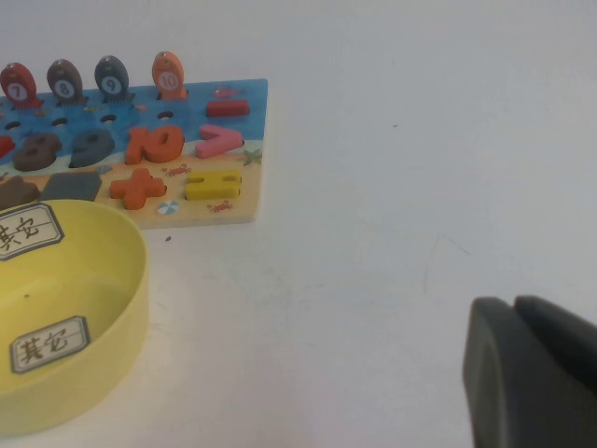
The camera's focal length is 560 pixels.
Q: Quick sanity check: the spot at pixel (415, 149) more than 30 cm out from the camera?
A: yes
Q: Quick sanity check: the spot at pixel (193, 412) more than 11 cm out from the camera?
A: yes
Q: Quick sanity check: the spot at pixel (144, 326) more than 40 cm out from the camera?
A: no
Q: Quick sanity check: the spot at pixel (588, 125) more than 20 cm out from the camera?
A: yes
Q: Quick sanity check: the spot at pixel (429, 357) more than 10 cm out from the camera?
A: yes
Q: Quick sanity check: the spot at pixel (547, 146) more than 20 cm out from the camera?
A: yes
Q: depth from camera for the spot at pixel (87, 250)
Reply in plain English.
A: Its depth is about 31.7 cm.
